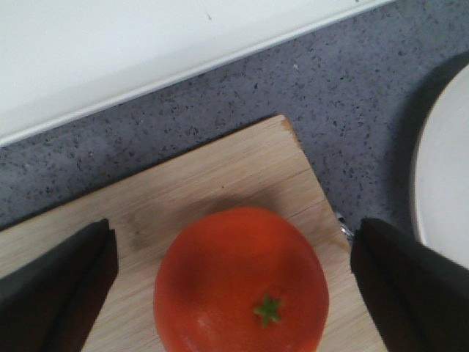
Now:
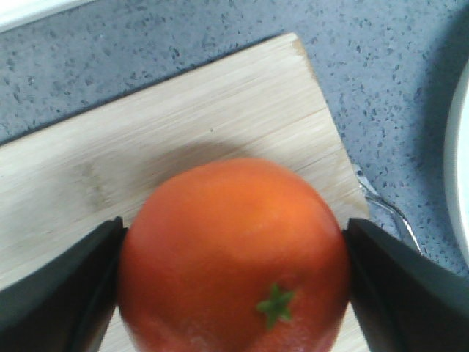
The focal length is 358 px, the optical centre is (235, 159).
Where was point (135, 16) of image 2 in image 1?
[166, 106]
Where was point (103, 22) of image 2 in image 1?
[143, 111]
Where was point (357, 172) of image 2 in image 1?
[339, 219]
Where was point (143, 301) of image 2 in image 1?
[177, 303]
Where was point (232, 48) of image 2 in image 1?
[237, 126]
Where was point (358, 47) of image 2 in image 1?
[335, 122]
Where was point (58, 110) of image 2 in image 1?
[108, 175]
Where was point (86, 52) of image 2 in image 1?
[130, 133]
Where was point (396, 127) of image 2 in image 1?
[371, 183]
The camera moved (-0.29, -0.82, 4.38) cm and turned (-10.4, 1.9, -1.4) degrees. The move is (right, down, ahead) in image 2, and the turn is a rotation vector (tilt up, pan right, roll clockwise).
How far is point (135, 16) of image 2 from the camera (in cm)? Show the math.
Match in image 1: (166, 106)
Lens distortion: small
Without the rotation = (166, 106) rotated by (10.4, -1.9, 1.4) degrees = (152, 34)
Shift in y = 34 - 16 = 18 px
Pixels from centre = 34 - 159 = -125 px
Depth = (focal length × move down - pixels from centre × move ahead) / shift = (358 × (-0.82) - (-125) × 4.38) / 18 = (-293.56 - (-547.5)) / 18 = 253.94 / 18 = 14.1 cm
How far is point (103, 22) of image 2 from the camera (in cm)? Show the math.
Match in image 1: (143, 111)
Lens distortion: small
Without the rotation = (143, 111) rotated by (10.4, -1.9, 1.4) degrees = (128, 39)
Shift in x = 128 - 103 = 25 px
Pixels from centre = 128 - 235 = -107 px
Depth = (focal length × move right - pixels from centre × move ahead) / shift = (358 × (-0.29) - (-107) × 4.38) / 25 = (-103.82 - (-468.66)) / 25 = 364.84 / 25 = 14.6 cm
